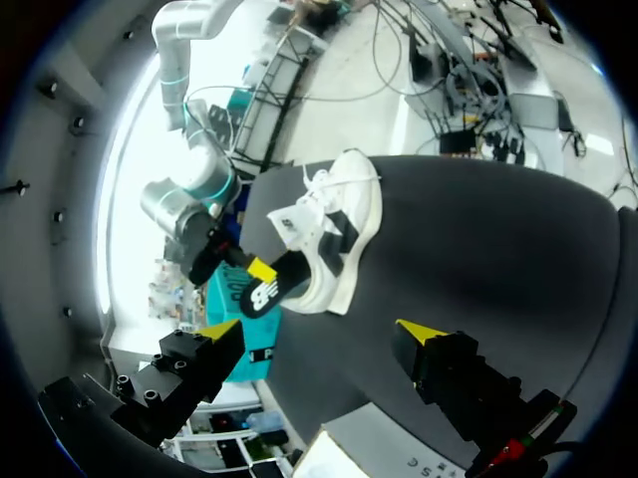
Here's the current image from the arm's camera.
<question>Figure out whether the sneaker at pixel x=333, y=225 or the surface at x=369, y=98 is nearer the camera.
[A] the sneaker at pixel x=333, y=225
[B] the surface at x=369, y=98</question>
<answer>[A] the sneaker at pixel x=333, y=225</answer>
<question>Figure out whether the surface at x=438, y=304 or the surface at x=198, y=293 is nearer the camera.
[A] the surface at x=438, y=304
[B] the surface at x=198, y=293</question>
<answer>[A] the surface at x=438, y=304</answer>
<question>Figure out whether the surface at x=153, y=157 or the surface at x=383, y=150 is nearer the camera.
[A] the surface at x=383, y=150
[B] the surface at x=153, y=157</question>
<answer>[A] the surface at x=383, y=150</answer>
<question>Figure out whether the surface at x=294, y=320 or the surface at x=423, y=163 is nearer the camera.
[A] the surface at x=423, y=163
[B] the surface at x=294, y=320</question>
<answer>[A] the surface at x=423, y=163</answer>
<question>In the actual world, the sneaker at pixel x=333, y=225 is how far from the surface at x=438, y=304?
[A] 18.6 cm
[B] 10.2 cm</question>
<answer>[A] 18.6 cm</answer>
